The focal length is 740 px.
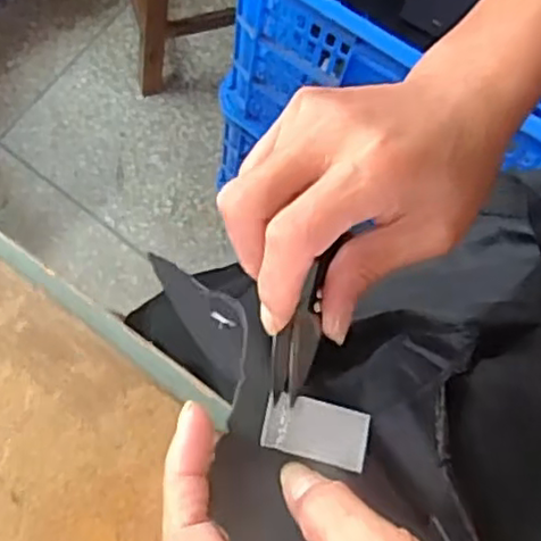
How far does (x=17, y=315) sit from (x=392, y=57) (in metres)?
0.419

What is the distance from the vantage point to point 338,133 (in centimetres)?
25.1

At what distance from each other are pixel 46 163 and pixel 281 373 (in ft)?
3.583

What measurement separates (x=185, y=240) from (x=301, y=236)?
3.410 ft

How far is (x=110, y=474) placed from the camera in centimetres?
37.4

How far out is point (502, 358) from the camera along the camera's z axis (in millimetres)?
370

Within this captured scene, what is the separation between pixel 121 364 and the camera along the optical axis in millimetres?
391

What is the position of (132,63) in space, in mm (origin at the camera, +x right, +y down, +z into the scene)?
(-262, -393, 1346)

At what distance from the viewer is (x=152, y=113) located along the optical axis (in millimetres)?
1304

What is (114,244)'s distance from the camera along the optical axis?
1244 millimetres

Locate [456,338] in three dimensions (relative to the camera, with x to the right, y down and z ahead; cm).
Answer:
(9.0, 3.2, 38.8)

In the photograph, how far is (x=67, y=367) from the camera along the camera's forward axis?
1.259ft

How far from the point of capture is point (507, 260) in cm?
40.8

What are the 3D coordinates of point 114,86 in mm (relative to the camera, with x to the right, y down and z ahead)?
(-291, -341, 1321)

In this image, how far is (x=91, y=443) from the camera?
1.234ft
